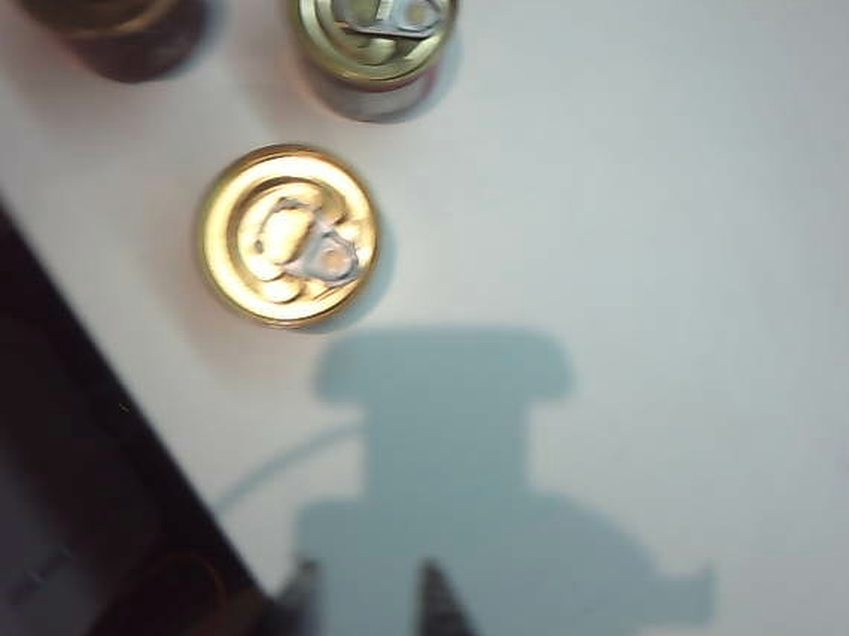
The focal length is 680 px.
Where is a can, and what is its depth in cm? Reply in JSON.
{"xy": [371, 12], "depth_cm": 21.0}
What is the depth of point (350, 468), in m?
0.233
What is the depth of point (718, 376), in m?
0.249
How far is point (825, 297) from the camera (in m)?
0.255
